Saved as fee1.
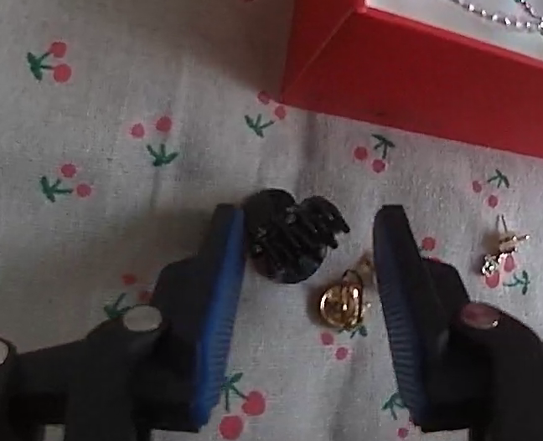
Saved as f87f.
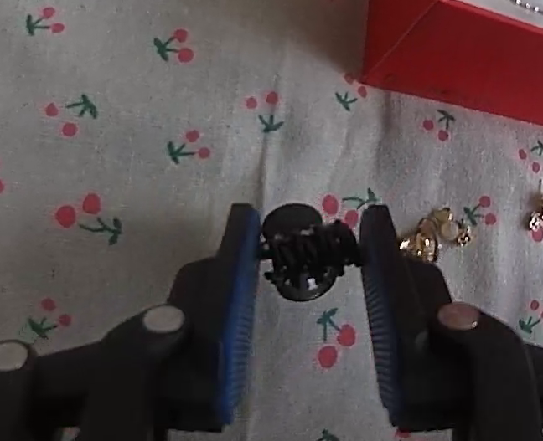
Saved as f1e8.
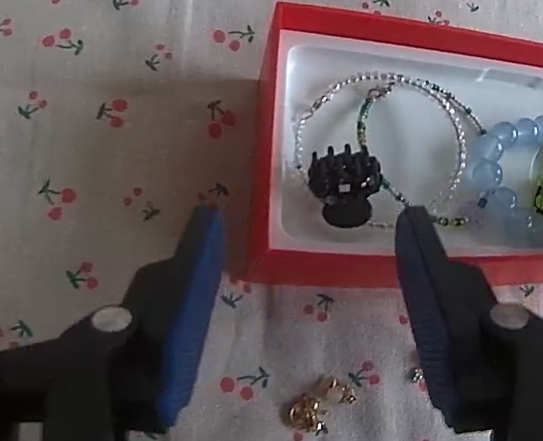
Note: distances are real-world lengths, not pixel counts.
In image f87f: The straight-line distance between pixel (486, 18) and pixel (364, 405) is 4.5 in.
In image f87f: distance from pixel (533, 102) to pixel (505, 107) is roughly 0.4 in
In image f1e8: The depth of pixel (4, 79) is 7.6 in.
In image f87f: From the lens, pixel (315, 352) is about 5.8 in away.
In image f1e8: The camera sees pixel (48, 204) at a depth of 7.4 in.
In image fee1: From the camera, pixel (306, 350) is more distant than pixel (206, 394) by 2.2 in.
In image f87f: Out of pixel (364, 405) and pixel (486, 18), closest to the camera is pixel (486, 18).
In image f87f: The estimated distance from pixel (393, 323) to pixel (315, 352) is 2.7 in.
